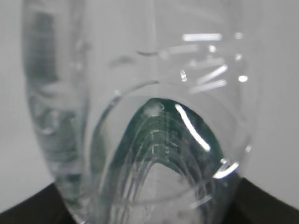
Operator: Quick one: the spot at pixel (x=256, y=189) or the spot at pixel (x=7, y=176), which is farther out from the camera?
Robot: The farther one is the spot at pixel (x=7, y=176).
Operator: How distant is the spot at pixel (x=6, y=112) from the spot at pixel (x=256, y=189)? Round it.
Robot: About 22 centimetres apart.
Operator: Camera-to-spot at pixel (x=66, y=211) range? Round it.
Robot: It's 6 centimetres away.
Operator: For this image, determine the depth of the spot at pixel (x=4, y=122). Round it.
Robot: 22 centimetres or so.
